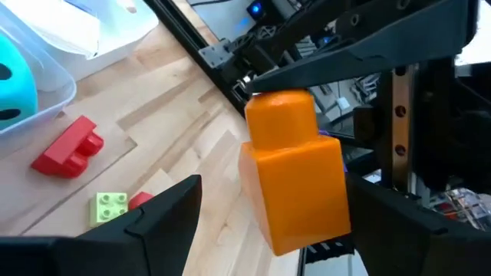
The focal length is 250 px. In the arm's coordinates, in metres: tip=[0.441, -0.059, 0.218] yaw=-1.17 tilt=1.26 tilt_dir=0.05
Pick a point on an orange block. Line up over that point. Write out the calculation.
Orange block: pixel (295, 169)
Spot straight below the gripper: (270, 183)
Error right in the picture ≈ -0.013 m, after correcting for the viewing angle (in raw pixels, the point is right of the landing spot)
Error up in the picture ≈ -0.010 m, after correcting for the viewing angle (in raw pixels, the point is above the landing spot)
Picture right, in the arm's axes = (cos(yaw), sin(yaw)) = (cos(-1.17), sin(-1.17)) = (0.390, -0.921)
Picture up, in the arm's axes = (-sin(yaw), cos(yaw)) = (0.921, 0.390)
Move = error right * picture right + error up * picture up = -0.013 * (0.390, -0.921) + (-0.010) * (0.921, 0.390) = (-0.014, 0.008) m
New position = tip + move = (0.441, -0.059) + (-0.014, 0.008) = (0.427, -0.051) m
Distance to move = sqrt((-0.014)^2 + 0.008^2) = 0.016 m
Lined up before the move (within 0.02 m)? 0.016 < 0.02, so yes
